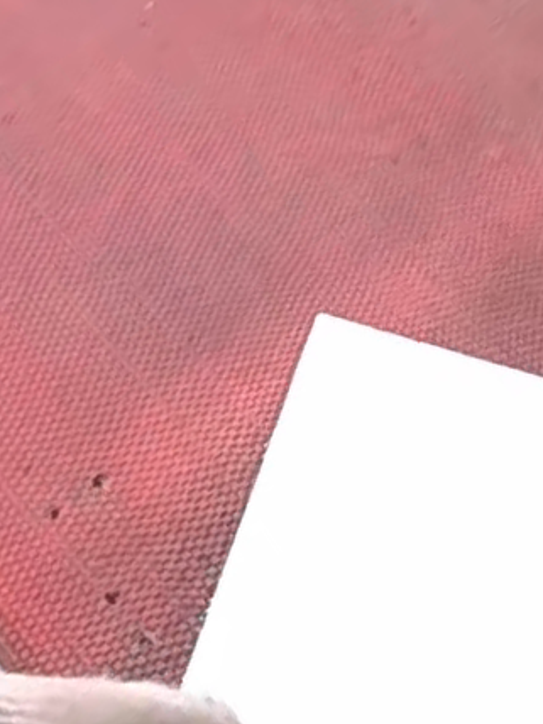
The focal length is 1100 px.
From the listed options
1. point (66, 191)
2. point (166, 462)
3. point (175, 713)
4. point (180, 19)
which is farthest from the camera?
point (180, 19)

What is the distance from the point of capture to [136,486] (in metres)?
0.663

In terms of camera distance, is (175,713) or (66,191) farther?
(66,191)

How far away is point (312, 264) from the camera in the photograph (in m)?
0.741

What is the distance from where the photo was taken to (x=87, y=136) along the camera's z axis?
78.8 cm

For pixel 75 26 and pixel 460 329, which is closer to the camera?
pixel 460 329

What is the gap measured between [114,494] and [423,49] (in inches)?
16.60

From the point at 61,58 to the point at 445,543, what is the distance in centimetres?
46.3

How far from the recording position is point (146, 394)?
69.3 centimetres

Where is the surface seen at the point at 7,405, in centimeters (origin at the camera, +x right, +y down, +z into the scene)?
(-16.1, 2.6, 68.6)

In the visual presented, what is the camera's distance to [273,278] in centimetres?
73.6

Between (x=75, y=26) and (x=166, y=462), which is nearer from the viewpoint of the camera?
(x=166, y=462)

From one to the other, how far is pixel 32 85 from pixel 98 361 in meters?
0.235

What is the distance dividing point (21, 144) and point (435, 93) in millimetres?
306

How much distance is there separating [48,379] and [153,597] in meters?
0.156

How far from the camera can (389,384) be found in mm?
668

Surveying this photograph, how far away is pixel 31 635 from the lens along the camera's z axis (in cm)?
62.4

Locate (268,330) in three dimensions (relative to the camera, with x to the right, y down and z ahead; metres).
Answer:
(-0.002, -0.021, 0.717)

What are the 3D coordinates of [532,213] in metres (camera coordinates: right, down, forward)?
(0.183, -0.104, 0.764)

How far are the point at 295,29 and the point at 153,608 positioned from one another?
45.7 centimetres

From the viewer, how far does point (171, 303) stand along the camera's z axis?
725 mm

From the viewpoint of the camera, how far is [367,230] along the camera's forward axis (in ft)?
2.471

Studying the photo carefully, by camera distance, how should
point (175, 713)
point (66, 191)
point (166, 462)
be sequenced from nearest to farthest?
1. point (175, 713)
2. point (166, 462)
3. point (66, 191)
